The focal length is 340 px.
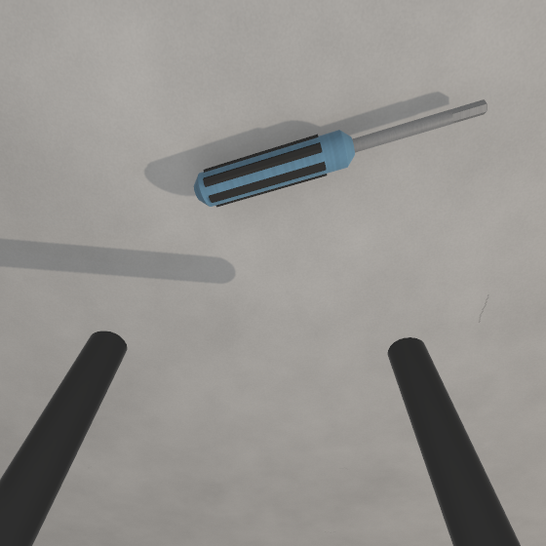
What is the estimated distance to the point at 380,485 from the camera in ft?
0.74

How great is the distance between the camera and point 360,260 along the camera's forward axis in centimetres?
14.0

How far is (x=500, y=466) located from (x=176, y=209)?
0.24 meters

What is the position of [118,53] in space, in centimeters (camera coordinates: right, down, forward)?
(-4.7, -6.8, 10.5)

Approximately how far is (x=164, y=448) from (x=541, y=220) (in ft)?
0.75

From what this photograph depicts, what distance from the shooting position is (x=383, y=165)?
12.1 centimetres

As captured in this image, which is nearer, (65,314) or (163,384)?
(65,314)

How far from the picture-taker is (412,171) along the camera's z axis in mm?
121

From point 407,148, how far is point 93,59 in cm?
10.5

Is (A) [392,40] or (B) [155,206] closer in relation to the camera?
(A) [392,40]

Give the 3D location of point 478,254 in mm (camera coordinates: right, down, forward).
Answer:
(82, -7, 138)

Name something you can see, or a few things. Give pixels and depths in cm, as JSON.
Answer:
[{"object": "screwdriver", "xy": [309, 158], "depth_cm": 10.8}]

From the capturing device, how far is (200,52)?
105 mm

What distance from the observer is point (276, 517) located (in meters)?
0.25

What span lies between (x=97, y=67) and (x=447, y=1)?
0.11 meters

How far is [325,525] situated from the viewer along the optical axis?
0.26 m

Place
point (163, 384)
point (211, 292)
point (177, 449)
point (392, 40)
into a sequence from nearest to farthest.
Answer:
point (392, 40), point (211, 292), point (163, 384), point (177, 449)

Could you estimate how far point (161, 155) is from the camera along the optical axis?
0.397 feet
